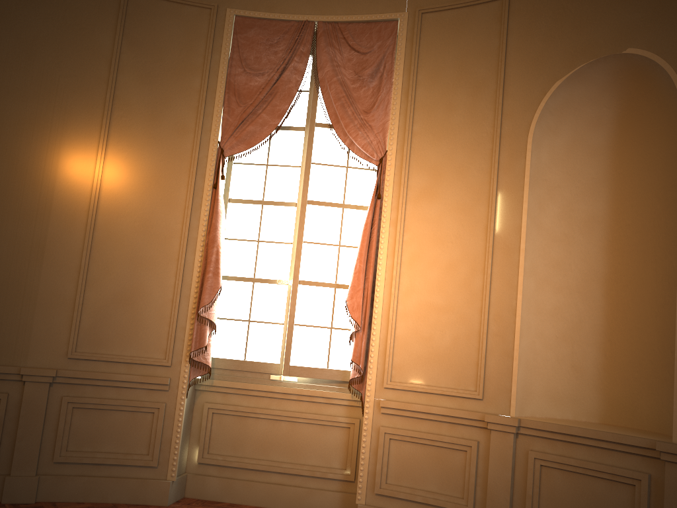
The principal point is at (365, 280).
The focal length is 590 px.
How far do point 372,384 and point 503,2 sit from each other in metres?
2.82

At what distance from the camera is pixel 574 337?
3856 mm

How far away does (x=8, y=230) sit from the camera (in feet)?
13.2

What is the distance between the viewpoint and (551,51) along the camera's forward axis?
12.7ft

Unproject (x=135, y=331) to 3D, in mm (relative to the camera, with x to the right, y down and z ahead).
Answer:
(-1665, 367, 4249)

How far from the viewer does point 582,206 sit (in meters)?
3.96

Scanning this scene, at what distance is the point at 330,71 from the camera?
4.50 metres

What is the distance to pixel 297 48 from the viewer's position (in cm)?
457

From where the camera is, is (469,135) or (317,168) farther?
(317,168)

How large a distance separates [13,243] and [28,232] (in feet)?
0.39

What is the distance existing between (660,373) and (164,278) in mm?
3387

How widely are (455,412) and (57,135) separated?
3.40 metres

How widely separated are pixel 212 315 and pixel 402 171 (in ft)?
5.70

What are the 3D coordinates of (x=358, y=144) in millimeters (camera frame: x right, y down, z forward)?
(-56, -1013, 4352)

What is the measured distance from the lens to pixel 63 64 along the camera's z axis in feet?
13.9

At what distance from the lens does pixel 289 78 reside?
4526 mm

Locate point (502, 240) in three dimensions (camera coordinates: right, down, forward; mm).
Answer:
(899, -267, 3859)

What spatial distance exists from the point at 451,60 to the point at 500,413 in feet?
8.21

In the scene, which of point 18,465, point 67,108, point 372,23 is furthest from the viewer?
point 372,23

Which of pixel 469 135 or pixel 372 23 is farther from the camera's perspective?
pixel 372 23

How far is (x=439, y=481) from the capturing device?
12.6 feet

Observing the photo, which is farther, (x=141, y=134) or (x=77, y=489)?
(x=141, y=134)

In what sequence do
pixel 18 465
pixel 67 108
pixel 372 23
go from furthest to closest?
pixel 372 23 → pixel 67 108 → pixel 18 465
